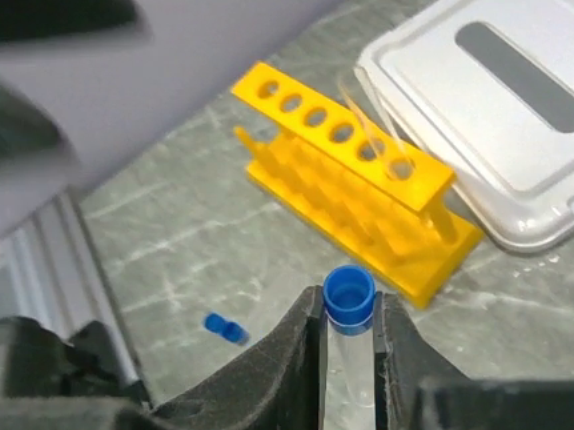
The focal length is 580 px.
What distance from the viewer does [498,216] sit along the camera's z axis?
16.84 inches

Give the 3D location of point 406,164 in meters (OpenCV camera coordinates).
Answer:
(0.085, -0.036, 0.403)

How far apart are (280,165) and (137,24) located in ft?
1.161

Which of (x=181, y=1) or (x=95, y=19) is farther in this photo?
(x=181, y=1)

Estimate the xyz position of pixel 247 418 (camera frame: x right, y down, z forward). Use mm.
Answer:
(-5, 25, 70)

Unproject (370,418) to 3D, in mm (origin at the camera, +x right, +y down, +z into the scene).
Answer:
(61, 147, 409)

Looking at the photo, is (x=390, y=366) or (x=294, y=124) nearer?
(x=390, y=366)

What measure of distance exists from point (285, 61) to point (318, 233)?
0.777 ft

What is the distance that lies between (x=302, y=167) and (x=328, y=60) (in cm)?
14.9

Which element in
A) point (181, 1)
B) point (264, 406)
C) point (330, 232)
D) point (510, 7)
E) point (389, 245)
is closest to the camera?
point (264, 406)

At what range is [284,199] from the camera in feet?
1.760

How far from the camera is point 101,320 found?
22.64 inches

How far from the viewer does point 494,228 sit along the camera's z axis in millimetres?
429

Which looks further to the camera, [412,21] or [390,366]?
[412,21]

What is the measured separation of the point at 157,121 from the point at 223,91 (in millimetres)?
83

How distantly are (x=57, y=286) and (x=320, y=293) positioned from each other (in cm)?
53.8

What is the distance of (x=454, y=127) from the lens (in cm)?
48.8

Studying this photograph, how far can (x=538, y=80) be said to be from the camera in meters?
0.473

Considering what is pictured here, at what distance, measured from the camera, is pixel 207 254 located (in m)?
0.562

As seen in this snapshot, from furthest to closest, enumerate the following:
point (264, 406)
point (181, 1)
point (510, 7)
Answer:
point (181, 1)
point (510, 7)
point (264, 406)

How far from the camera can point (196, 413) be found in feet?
0.254

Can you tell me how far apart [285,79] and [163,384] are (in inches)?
10.97

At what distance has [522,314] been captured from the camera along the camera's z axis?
395mm
